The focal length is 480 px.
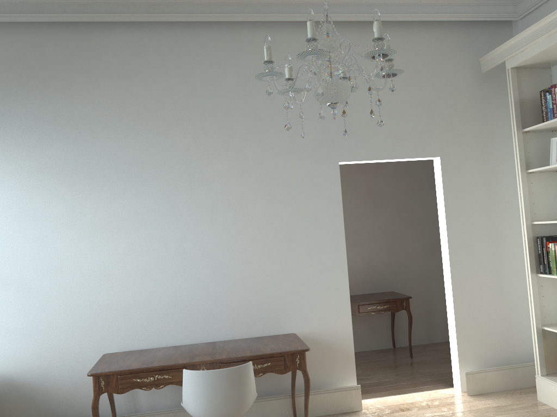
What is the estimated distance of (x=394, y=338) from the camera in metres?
5.68

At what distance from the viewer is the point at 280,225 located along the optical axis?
3.90m

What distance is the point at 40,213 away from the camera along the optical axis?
362cm

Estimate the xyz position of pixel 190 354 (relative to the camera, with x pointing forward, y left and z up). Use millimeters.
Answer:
(3315, 608, -1008)

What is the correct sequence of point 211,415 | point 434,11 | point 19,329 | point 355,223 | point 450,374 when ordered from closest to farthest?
point 211,415 → point 19,329 → point 434,11 → point 450,374 → point 355,223

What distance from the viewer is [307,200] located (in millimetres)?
3949

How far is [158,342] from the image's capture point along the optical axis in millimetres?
3700

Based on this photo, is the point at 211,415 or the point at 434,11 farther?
the point at 434,11

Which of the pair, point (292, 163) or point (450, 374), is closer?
point (292, 163)

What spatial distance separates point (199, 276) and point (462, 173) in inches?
94.6

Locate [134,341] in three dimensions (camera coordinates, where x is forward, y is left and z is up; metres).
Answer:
(3.67, 1.10, -1.02)

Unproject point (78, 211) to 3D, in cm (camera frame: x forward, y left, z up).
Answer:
(367, 152, -2)

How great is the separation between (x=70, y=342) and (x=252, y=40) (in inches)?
108

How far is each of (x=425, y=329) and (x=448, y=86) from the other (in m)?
2.95

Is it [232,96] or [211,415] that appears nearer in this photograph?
[211,415]

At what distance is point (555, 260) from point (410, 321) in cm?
189

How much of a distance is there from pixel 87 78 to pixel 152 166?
0.84 metres

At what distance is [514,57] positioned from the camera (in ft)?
12.4

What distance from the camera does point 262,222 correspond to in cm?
388

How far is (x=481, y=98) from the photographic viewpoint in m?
4.25

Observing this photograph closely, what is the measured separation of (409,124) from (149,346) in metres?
2.80

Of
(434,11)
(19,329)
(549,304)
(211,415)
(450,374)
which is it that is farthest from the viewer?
(450,374)

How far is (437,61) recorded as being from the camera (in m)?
4.21
